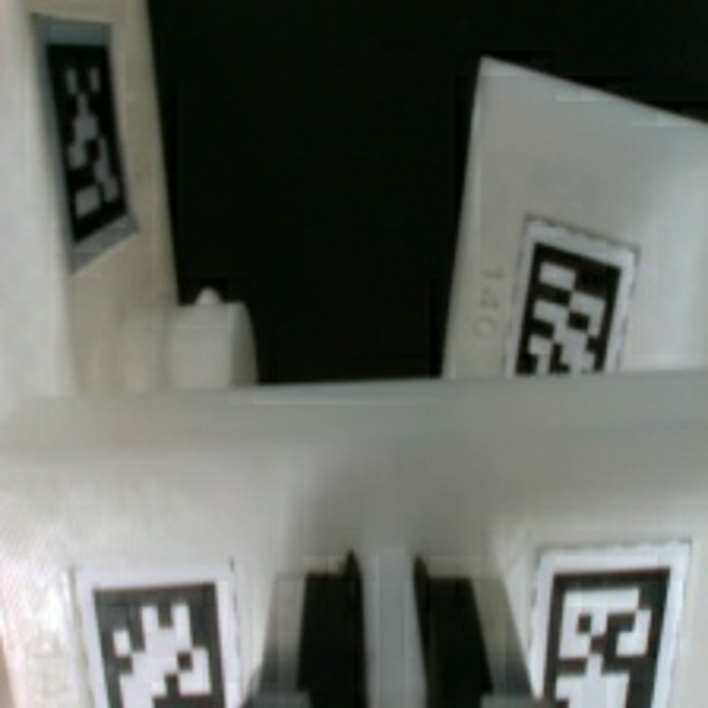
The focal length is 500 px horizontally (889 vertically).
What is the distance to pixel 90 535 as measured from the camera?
74mm

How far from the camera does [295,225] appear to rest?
13.1 cm

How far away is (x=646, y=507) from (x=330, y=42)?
8.9 cm

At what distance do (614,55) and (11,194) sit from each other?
0.127 metres

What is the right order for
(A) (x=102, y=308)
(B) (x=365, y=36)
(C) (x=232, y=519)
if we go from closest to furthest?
(C) (x=232, y=519), (A) (x=102, y=308), (B) (x=365, y=36)

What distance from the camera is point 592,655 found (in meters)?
0.078

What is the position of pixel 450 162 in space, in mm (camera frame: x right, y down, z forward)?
(23, -26, 126)

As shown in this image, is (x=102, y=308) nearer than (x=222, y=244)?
Yes

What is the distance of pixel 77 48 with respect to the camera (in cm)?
9.7

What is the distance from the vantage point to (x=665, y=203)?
4.41 inches

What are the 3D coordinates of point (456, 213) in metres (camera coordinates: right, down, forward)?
(0.025, -0.020, 0.128)

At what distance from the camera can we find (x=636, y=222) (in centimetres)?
11.3

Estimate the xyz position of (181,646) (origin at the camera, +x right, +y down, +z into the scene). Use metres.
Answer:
(-0.027, 0.026, 0.077)

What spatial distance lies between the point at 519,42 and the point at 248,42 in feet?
0.218

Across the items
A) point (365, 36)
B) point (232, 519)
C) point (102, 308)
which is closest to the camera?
point (232, 519)

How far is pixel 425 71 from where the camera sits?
123mm

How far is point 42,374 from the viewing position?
0.287ft

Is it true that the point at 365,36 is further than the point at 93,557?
Yes

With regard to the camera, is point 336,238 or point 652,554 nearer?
point 652,554

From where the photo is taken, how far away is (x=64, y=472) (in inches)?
2.87

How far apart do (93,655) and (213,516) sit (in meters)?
0.023

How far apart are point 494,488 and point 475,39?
72mm

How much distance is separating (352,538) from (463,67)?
77 millimetres
